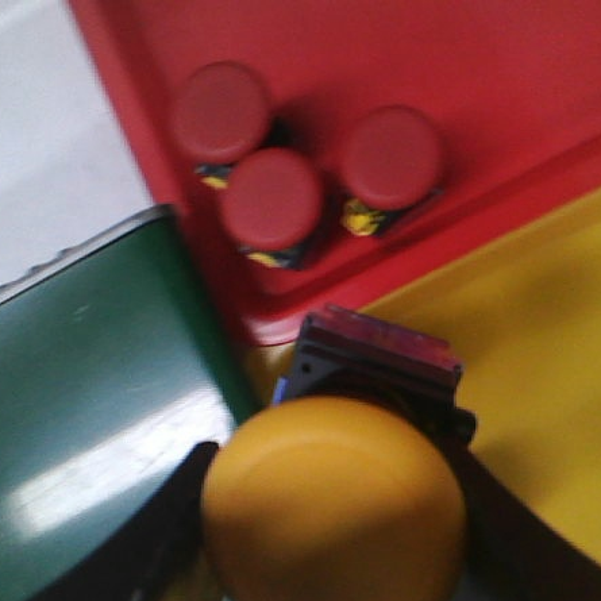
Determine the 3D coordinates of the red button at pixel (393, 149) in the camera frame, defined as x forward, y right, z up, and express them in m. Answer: (0.242, 0.026, 0.058)
